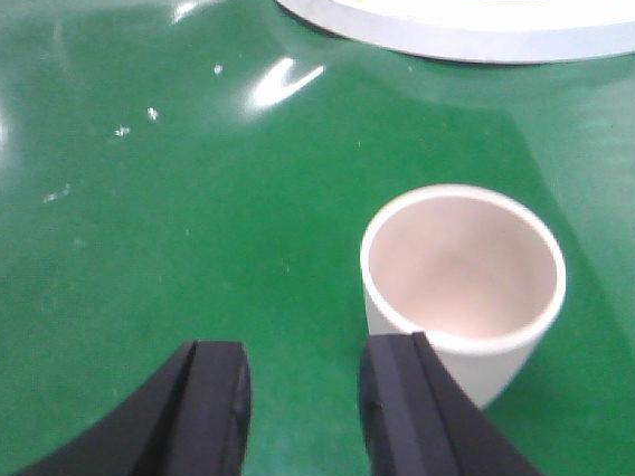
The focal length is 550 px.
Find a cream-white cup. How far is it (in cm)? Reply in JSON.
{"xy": [463, 266], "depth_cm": 26.9}
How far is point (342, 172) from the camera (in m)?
0.402
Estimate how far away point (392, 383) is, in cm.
9.6
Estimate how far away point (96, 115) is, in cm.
47.3
